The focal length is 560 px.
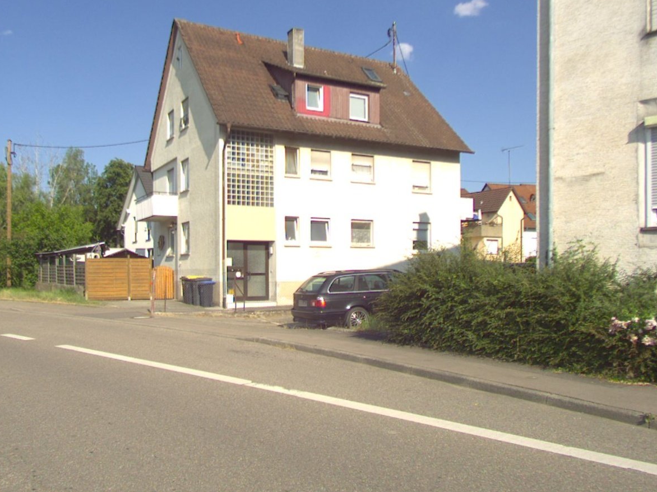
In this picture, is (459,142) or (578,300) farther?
(459,142)

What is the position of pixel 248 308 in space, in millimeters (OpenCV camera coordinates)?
(-2597, 1965, 17806)

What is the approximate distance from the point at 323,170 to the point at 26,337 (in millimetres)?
14556

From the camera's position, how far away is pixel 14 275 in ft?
111

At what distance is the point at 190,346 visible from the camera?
9834 mm

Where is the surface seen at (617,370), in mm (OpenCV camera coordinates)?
(3427, 1466, 7269)

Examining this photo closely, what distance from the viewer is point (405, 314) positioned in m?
10.1

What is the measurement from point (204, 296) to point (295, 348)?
27.3 feet

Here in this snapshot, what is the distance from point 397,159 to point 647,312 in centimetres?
1863

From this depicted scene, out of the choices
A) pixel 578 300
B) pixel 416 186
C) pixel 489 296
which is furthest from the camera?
pixel 416 186

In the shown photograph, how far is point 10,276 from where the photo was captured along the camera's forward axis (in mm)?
32388

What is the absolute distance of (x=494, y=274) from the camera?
8905mm

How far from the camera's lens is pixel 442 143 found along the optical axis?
26123 millimetres

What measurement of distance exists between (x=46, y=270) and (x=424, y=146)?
20.9 m

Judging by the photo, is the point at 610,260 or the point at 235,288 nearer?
the point at 610,260

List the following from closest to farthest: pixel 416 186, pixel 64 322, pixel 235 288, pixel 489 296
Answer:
pixel 489 296 → pixel 64 322 → pixel 235 288 → pixel 416 186

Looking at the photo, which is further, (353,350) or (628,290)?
(353,350)

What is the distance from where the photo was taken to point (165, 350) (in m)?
9.33

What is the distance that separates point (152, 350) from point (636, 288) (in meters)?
7.25

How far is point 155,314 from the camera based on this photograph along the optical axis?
619 inches

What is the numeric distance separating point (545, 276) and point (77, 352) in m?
7.41

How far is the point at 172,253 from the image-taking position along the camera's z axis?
25.3m

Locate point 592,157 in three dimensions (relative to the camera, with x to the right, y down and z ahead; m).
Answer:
(3.98, -1.30, 9.34)
